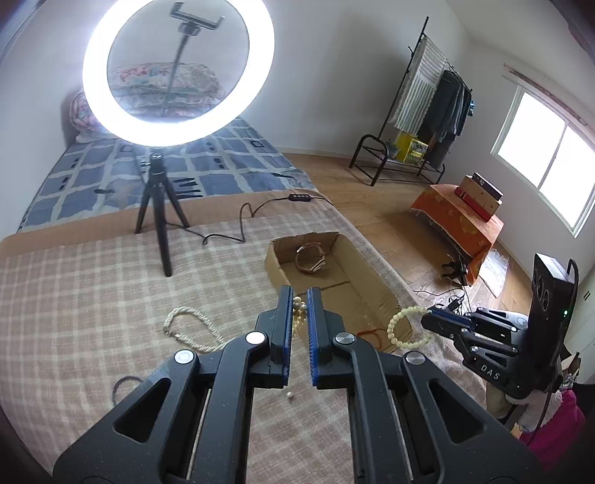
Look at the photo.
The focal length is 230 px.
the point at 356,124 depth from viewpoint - 199.7 cm
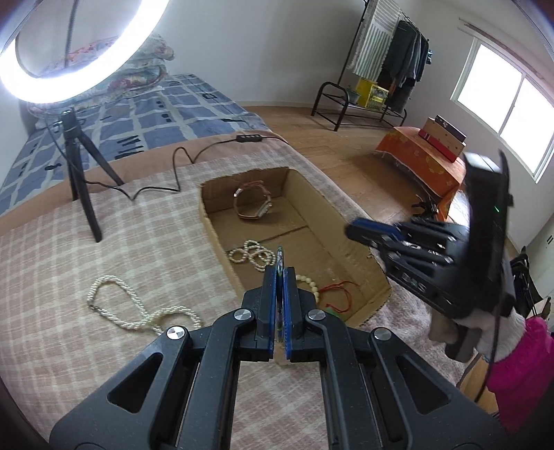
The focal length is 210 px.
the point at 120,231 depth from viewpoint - 26.4 cm
